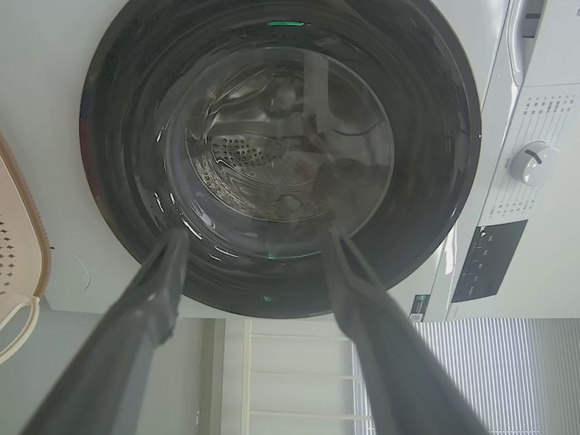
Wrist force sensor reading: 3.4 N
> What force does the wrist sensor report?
3.4 N
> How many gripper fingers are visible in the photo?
There are two gripper fingers visible.
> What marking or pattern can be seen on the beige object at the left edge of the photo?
It has a pattern of small dark holes or dots.
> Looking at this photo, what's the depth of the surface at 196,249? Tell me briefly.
19.8 in.
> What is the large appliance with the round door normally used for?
Washing clothes
